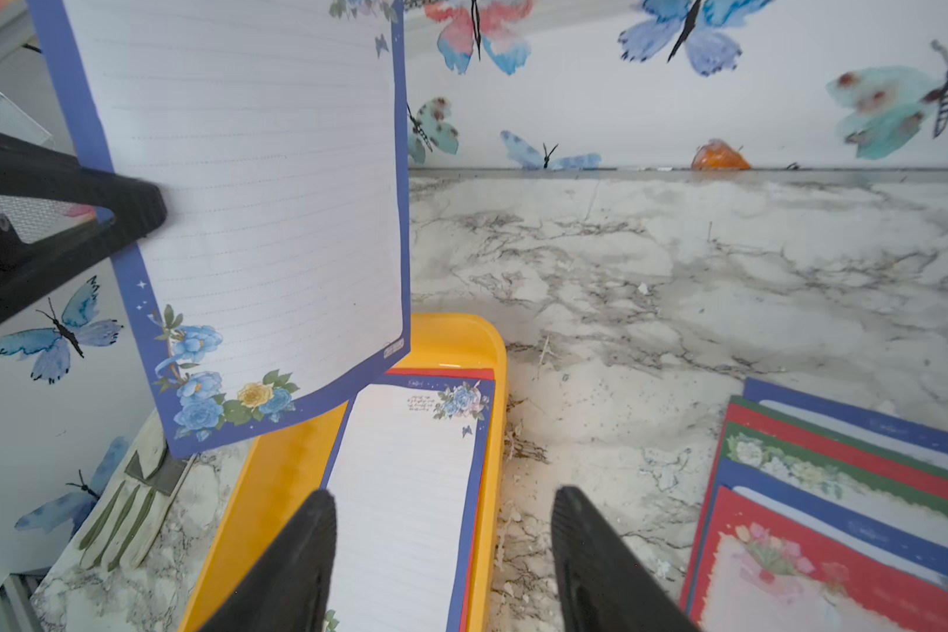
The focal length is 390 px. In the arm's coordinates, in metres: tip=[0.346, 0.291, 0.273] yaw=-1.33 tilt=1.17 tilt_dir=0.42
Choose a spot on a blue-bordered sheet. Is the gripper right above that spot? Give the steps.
Blue-bordered sheet: pixel (225, 53)
Where the gripper would land: (575, 588)
Error right in the picture ≈ -0.049 m
Error up in the picture ≈ 0.121 m
Picture right, in the arm's axes = (cos(yaw), sin(yaw)) = (cos(-1.33), sin(-1.33)) = (0.238, -0.971)
Picture up, in the arm's axes = (-sin(yaw), cos(yaw)) = (0.971, 0.238)
Move = error right × picture right + error up × picture up = -0.049 × (0.238, -0.971) + 0.121 × (0.971, 0.238) = (0.106, 0.076) m
Target = tip + move = (0.346, 0.291) + (0.106, 0.076) = (0.452, 0.367) m
Length of the move = √(0.106² + 0.076²) = 0.130 m
Lined up (within 0.02 m)? 0.130 ≥ 0.02, so no
